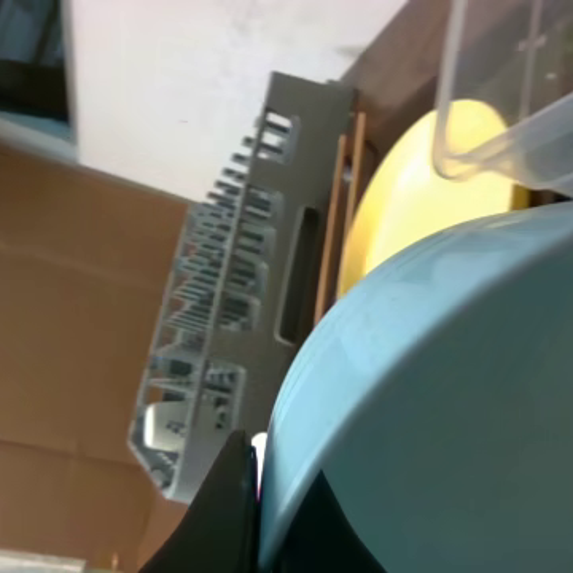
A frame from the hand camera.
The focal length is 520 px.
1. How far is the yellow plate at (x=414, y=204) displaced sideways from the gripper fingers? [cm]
11.1 cm to the right to line up with the yellow plate.
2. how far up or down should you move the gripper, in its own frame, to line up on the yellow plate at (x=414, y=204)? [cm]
The up/down move of the end effector in its own frame that lines it up with the yellow plate at (x=414, y=204) is 3.2 cm down.
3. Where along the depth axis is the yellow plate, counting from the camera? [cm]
37.5 cm, roughly.
